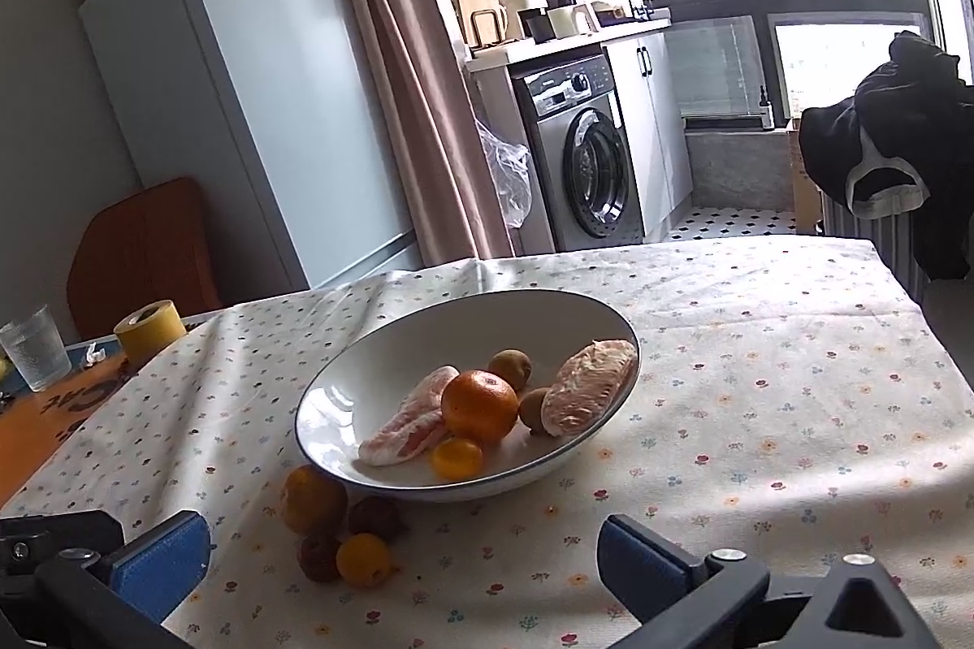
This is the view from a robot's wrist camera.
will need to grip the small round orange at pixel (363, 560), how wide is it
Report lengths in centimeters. 2.6 centimeters, roughly.
